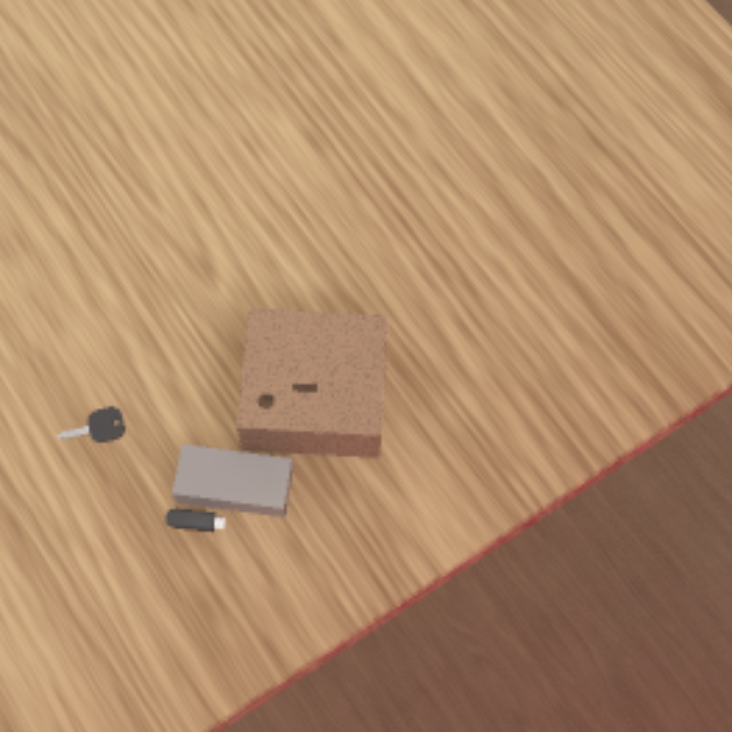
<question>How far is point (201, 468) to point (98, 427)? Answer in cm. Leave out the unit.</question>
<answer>8.3</answer>
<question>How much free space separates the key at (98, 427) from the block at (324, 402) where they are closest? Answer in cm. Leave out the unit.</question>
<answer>8.1</answer>
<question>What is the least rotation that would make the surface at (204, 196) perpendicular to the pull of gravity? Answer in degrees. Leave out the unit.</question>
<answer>0</answer>
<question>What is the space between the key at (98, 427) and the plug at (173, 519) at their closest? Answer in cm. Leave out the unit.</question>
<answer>6.4</answer>
